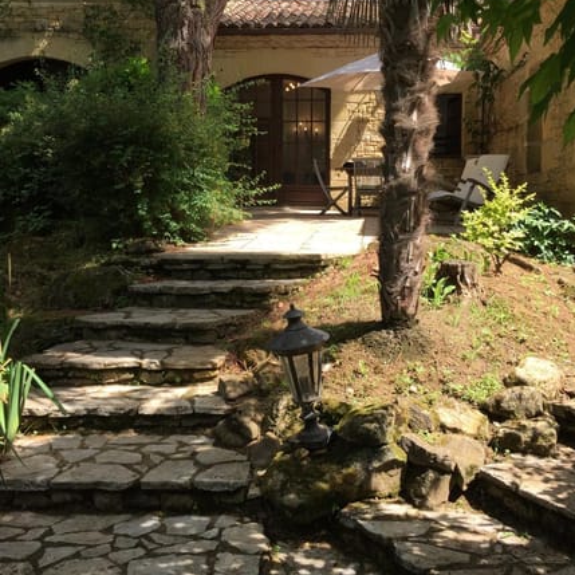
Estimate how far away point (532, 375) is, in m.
4.062
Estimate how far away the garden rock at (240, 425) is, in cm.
394.5
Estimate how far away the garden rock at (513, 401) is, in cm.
382.4
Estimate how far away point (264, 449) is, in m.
3.766
